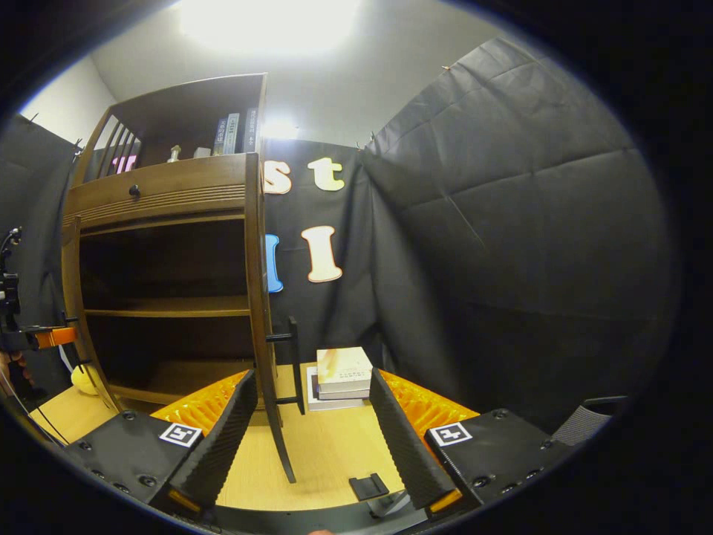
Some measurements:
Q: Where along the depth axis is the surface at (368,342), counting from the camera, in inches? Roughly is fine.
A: 50 in.
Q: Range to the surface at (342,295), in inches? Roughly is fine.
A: 51 in.
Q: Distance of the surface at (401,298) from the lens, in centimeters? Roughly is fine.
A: 106 cm.
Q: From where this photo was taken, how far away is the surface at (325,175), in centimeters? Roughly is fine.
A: 134 cm.
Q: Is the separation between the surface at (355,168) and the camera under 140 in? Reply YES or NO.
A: YES.
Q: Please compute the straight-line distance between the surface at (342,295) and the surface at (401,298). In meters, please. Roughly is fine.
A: 0.36 m.
